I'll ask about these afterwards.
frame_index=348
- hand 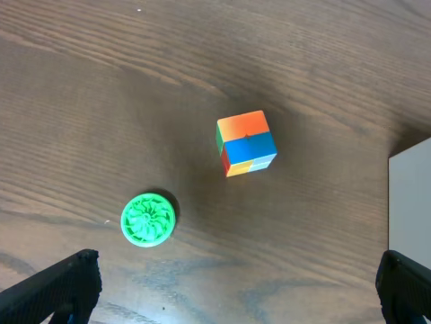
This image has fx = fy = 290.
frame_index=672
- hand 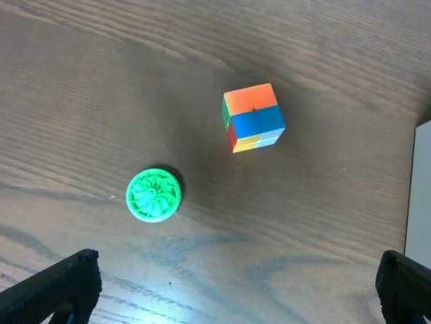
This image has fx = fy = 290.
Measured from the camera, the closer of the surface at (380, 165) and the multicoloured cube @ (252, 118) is the multicoloured cube @ (252, 118).
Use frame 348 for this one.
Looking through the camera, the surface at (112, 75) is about 359mm away.
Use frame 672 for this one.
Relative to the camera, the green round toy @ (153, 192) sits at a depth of 283mm.
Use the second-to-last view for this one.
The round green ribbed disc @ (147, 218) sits 287mm from the camera.
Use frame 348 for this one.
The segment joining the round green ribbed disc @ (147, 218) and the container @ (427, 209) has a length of 268mm.
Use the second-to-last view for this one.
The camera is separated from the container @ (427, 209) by 263mm.
